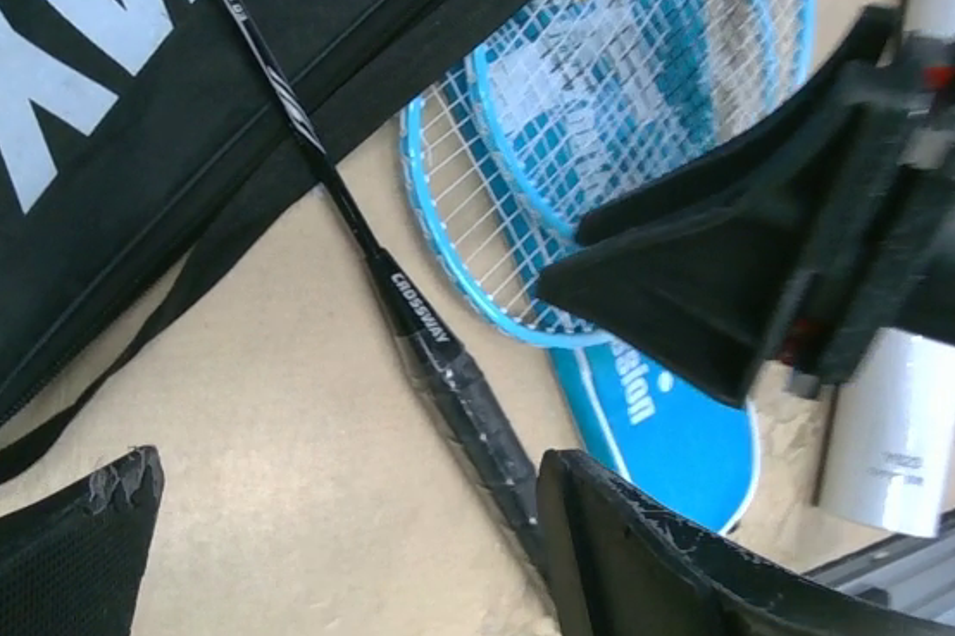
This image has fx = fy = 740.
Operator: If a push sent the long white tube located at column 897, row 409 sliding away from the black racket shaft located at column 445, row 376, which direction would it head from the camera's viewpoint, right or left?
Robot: right
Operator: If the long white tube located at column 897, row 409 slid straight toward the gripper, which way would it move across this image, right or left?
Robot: left
